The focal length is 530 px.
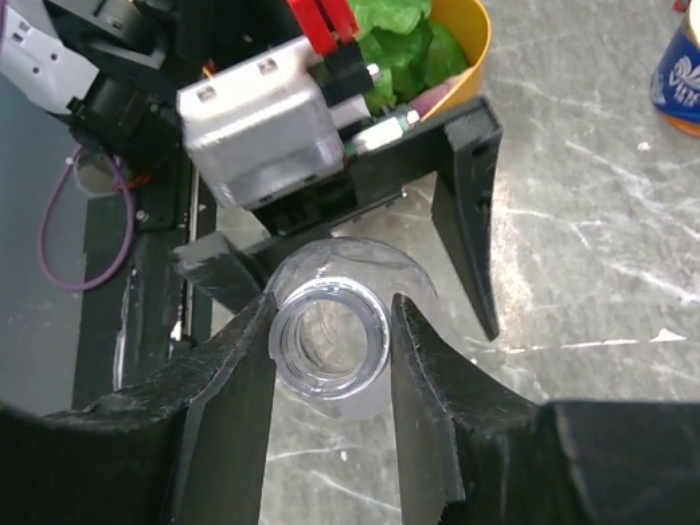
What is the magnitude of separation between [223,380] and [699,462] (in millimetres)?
70

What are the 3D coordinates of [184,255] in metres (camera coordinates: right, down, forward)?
(-0.065, -0.003, 0.208)

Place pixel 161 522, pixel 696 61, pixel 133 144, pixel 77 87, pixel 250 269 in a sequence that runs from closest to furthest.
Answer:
pixel 161 522
pixel 250 269
pixel 696 61
pixel 77 87
pixel 133 144

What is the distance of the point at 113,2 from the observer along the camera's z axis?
252 millimetres

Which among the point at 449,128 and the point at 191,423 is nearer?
the point at 191,423

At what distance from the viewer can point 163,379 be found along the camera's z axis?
0.088 meters

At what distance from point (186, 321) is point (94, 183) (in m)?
0.212

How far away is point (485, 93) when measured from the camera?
538mm

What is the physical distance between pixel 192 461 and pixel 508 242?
456mm

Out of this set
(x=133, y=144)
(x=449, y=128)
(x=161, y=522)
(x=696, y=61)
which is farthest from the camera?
(x=133, y=144)

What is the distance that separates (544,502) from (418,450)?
0.046 m

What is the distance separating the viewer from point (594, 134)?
0.501 meters

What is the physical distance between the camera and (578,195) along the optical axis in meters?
0.489

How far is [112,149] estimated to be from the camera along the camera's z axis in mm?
533

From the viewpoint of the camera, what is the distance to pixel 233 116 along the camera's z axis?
14.6 centimetres

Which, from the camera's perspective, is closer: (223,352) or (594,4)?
(223,352)

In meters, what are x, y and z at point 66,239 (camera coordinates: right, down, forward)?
(-0.325, -0.026, 0.602)

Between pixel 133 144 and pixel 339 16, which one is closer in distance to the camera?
pixel 339 16

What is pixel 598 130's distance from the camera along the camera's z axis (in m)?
0.501

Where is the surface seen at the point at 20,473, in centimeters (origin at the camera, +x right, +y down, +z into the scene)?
(-2.6, 1.7, 4.2)

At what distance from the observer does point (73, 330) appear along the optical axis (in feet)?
1.868

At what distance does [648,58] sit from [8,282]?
730mm

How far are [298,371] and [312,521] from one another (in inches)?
14.96
